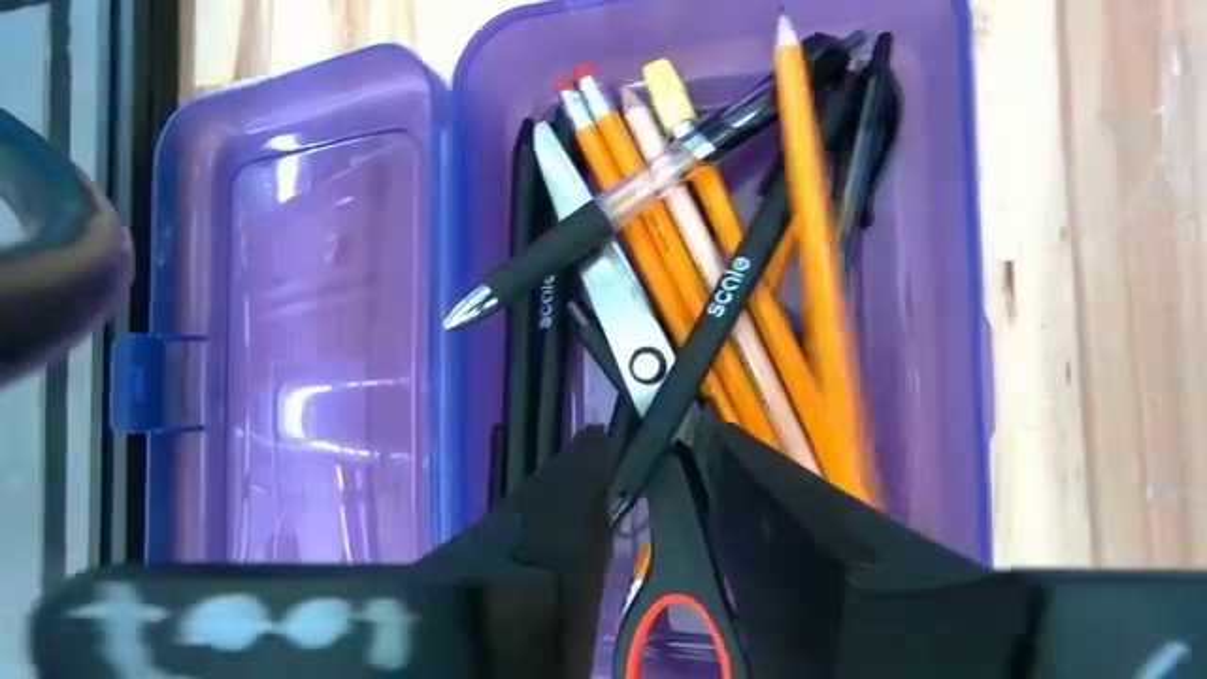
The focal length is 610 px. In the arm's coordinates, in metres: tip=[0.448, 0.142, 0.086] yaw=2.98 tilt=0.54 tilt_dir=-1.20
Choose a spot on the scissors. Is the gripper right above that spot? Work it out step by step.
Scissors: pixel (628, 340)
Going straight down, the gripper lands at: (720, 436)
Error right in the image ≈ -0.022 m
Error up in the image ≈ 0.028 m
Image right, in the arm's axes = (cos(yaw), sin(yaw)) = (cos(2.98), sin(2.98)) = (-0.987, 0.161)
Image up, in the arm's axes = (-sin(yaw), cos(yaw)) = (-0.161, -0.987)
Move = error right × image right + error up × image up = -0.022 × (-0.987, 0.161) + 0.028 × (-0.161, -0.987) = (0.017, -0.031) m
Target = tip + move = (0.448, 0.142) + (0.017, -0.031) = (0.465, 0.111) m
Distance to move = √(0.017² + (-0.031)²) = 0.035 m
Lined up (within 0.02 m)? 0.035 ≥ 0.02, so no
